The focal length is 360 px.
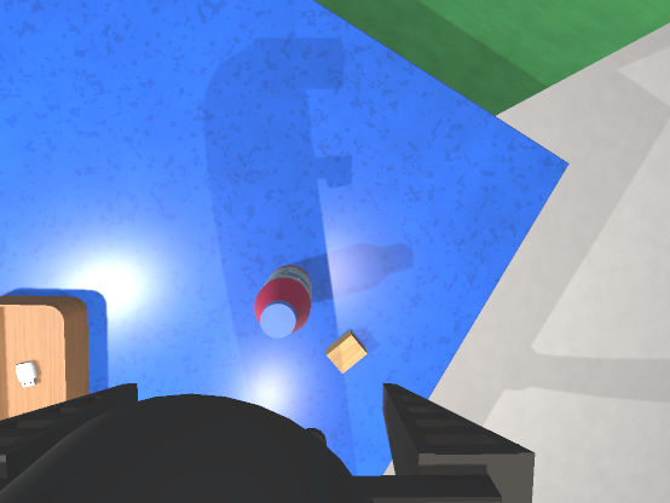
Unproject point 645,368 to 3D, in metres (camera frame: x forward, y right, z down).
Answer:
(1.345, 1.171, 0.437)

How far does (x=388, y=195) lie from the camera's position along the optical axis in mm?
441

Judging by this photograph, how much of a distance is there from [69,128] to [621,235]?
5.253 feet

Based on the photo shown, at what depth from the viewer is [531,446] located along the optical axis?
135.5 centimetres

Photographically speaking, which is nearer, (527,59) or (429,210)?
(429,210)

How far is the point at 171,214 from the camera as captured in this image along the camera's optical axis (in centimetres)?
43.0

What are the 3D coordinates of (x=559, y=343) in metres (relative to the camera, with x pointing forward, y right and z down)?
(1.315, 0.828, 0.338)

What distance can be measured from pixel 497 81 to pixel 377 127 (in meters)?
0.443

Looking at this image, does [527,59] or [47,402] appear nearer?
[47,402]

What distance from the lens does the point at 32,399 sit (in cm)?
44.3

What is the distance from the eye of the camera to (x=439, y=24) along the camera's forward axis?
0.649 metres

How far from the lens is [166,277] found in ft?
1.437

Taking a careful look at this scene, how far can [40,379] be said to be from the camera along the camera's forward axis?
0.441 metres

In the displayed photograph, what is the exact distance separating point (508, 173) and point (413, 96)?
154 mm

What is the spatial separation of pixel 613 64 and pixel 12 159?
164.8 centimetres

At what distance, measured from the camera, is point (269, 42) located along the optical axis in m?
0.414

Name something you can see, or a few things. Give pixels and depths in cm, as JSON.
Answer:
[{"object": "block", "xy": [346, 351], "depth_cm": 43.9}, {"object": "bottle", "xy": [282, 301], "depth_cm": 31.3}, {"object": "plug", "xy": [27, 374], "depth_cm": 43.1}, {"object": "tray", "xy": [16, 343], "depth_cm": 43.4}]
